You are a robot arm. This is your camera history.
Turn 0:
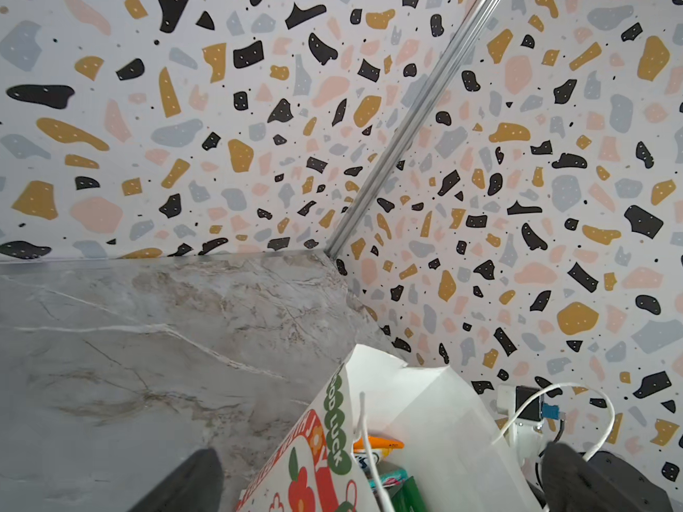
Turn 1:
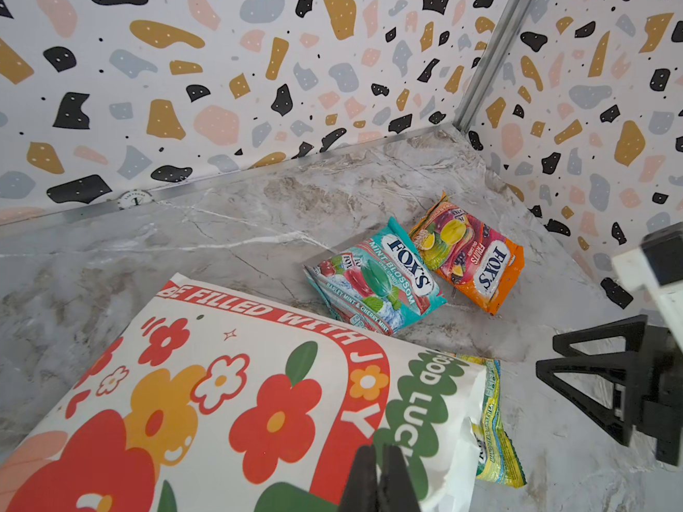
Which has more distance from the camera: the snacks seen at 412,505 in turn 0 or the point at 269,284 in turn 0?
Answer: the point at 269,284 in turn 0
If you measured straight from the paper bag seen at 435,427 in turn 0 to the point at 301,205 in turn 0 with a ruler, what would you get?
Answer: 52 centimeters
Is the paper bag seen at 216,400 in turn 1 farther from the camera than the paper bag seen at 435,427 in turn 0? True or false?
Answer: false
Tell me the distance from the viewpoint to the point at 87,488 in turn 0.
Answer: 35 centimeters
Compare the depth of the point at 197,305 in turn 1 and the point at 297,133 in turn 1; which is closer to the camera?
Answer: the point at 197,305 in turn 1
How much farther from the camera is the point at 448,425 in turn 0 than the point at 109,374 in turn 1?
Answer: 13 centimeters
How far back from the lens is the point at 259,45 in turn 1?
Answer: 44 centimeters
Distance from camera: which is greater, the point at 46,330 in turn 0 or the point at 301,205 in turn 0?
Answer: the point at 301,205 in turn 0
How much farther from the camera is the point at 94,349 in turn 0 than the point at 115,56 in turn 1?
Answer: 7 centimeters
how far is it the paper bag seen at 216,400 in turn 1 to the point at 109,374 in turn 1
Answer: 8 centimeters
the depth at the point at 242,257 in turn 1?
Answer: 46 centimeters
